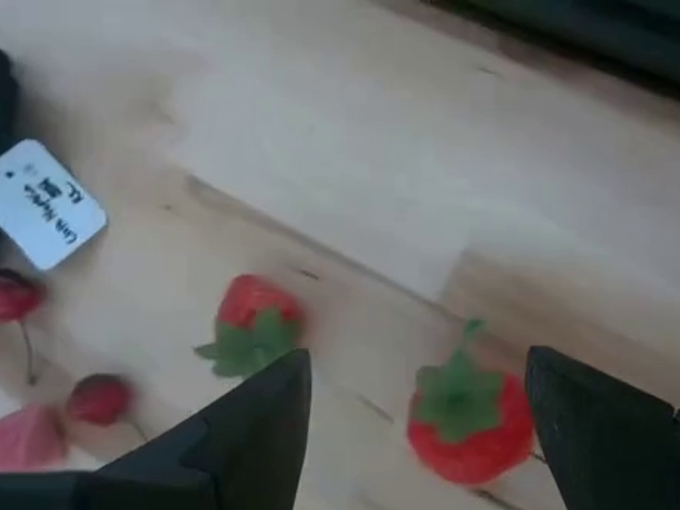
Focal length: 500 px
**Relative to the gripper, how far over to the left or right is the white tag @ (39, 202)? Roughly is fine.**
Left 15 cm

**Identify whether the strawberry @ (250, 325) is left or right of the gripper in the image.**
Left

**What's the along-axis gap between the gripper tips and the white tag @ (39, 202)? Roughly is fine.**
Around 11 cm

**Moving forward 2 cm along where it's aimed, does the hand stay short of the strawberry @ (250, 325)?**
Yes

